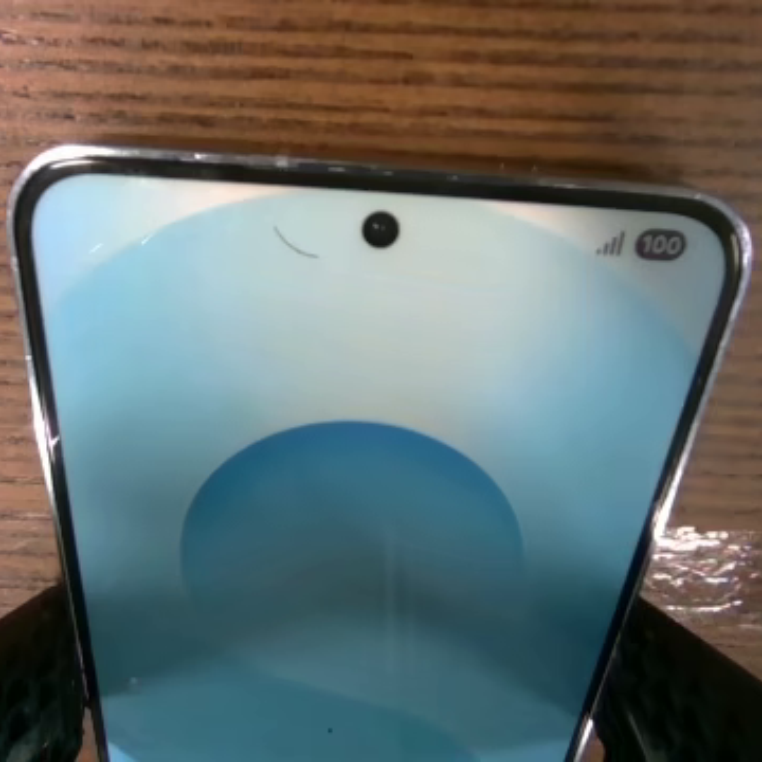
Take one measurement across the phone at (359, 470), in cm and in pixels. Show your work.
Physical size ≈ 6.8 cm
Edge pixels: (40, 449), (674, 491)
Size in pixels = sqrt((674 - 40)^2 + (491 - 449)^2) = 635 px
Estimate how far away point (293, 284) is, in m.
0.063
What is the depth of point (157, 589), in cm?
8.0
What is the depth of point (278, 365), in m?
0.067
